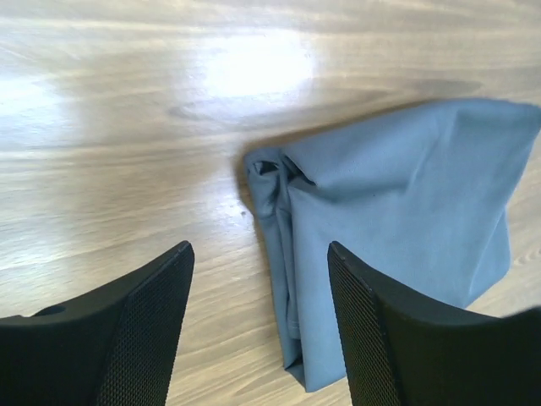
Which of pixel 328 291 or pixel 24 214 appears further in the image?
pixel 328 291

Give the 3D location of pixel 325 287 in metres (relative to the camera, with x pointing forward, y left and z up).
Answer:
(0.218, -0.035, -0.053)

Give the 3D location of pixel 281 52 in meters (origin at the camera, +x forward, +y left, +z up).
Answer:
(0.196, -0.005, 0.092)

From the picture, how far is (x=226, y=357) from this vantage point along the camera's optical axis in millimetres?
244

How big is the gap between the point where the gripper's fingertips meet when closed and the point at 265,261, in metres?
0.088

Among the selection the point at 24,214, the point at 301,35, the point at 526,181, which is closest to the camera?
the point at 24,214

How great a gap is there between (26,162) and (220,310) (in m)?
0.144

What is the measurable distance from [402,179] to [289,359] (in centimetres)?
16.7

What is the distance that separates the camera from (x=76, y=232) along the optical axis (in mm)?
176

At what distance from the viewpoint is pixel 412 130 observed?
0.208m

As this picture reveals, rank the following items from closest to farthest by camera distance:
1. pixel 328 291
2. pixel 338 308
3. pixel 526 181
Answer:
pixel 338 308, pixel 328 291, pixel 526 181

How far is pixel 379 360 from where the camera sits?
3.05 inches

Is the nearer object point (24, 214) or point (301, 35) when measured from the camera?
point (24, 214)

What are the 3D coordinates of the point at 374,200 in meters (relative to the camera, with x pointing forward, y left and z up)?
(0.225, -0.070, 0.005)

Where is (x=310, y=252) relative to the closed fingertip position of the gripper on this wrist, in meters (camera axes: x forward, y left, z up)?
(0.058, -0.030, -0.010)

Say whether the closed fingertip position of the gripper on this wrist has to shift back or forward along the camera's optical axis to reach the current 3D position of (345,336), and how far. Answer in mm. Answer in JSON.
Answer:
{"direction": "back", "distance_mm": 35}

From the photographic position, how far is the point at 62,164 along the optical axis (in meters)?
0.164

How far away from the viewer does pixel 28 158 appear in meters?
0.158

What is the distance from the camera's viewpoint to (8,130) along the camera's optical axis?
0.151 meters

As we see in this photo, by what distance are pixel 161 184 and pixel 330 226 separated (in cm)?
10.6

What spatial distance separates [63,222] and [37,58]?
0.079 m

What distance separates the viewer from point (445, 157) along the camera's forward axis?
240 mm

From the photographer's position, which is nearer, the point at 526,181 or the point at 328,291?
the point at 328,291

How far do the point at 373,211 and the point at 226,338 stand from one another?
0.138m

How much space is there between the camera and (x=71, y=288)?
18.3 cm

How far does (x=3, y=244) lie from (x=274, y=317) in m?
0.175

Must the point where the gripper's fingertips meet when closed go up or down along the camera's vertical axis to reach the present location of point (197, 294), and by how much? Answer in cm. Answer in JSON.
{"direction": "down", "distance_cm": 3.9}
